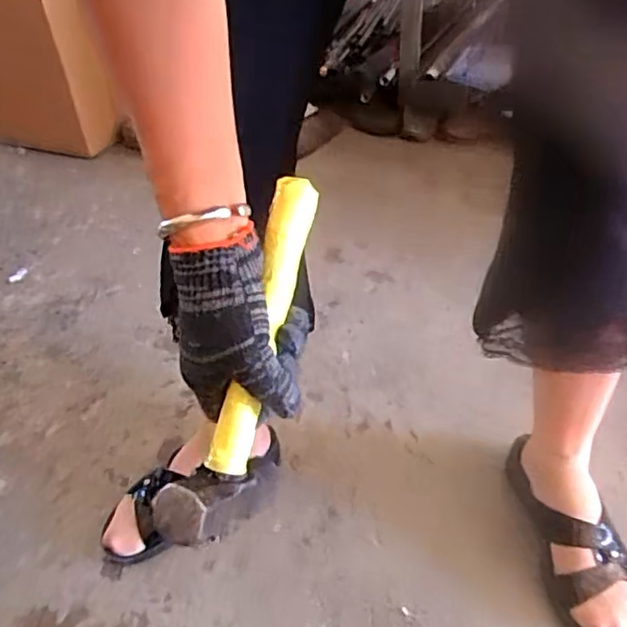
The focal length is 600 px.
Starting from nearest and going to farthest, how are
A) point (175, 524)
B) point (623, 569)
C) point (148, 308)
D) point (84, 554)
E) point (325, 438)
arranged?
point (175, 524) → point (623, 569) → point (84, 554) → point (325, 438) → point (148, 308)

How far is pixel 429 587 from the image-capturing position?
2.150 ft

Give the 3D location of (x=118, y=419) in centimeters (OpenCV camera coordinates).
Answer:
(-28.0, 15.2, 85.6)

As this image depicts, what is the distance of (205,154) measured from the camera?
0.367 m

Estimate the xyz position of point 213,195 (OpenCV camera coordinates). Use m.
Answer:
(-0.061, -0.072, 0.367)

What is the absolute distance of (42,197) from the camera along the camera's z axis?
4.530ft

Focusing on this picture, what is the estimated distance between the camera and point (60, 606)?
2.126ft

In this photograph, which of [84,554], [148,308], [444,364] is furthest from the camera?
[148,308]

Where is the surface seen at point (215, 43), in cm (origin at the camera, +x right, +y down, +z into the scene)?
(-6.0, -16.6, 36.8)

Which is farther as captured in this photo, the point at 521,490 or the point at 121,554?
the point at 521,490

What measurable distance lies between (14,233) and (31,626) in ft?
2.886

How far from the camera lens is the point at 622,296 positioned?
20.56 inches

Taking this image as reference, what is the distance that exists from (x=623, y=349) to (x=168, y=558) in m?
0.528

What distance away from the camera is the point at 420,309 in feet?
3.231

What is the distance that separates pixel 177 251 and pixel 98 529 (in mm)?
496

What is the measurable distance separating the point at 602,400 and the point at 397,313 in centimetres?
42.0

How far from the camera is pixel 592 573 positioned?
0.620 m

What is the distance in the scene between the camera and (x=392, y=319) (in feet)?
3.194

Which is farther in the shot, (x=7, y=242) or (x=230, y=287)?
(x=7, y=242)

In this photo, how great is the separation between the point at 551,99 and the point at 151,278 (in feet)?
2.559

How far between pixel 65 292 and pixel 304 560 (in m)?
0.680

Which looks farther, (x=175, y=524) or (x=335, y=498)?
(x=335, y=498)

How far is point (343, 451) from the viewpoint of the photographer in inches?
31.16
